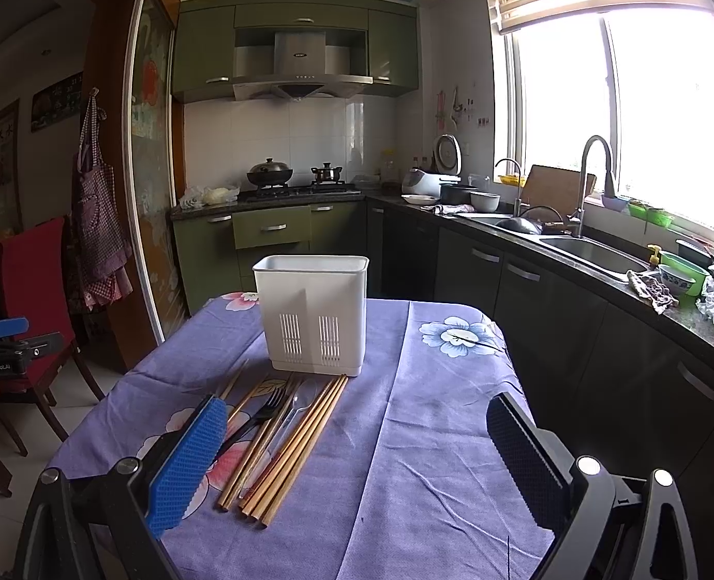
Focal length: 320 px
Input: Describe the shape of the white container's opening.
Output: Rectangular with rounded corners.
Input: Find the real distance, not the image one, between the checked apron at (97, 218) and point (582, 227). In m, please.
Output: Approx. 2.01 m.
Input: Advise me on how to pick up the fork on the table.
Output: Grip it by its dark handle and lift gently, keeping the tines pointed away from people.
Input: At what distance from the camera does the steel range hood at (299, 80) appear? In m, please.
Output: Approx. 1.72 m.
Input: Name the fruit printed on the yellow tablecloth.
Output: No fruit; it's purple with flowers.
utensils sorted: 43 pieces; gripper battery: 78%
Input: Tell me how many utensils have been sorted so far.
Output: 43 pieces
